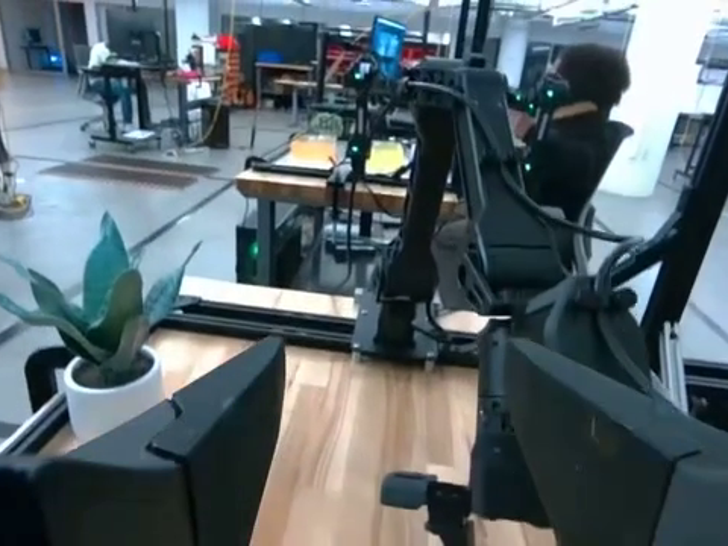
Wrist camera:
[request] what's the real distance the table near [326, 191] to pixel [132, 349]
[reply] 4.2 feet
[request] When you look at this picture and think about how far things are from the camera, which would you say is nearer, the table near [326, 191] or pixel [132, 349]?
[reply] Pixel [132, 349]
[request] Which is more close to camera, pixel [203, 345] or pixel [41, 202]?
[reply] Pixel [203, 345]
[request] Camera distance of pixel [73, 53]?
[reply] 17.1 feet
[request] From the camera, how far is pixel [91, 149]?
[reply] 16.9 feet
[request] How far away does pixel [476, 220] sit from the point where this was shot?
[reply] 1.3 feet
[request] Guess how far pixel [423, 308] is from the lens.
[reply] 2.4 feet
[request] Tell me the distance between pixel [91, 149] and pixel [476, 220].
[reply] 18.9 feet
